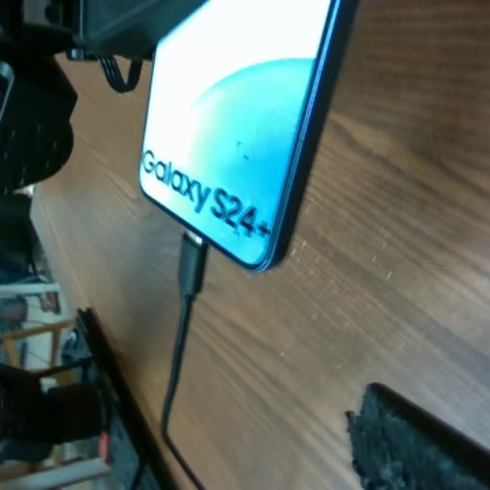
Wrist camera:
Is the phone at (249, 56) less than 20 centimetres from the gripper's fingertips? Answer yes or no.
yes
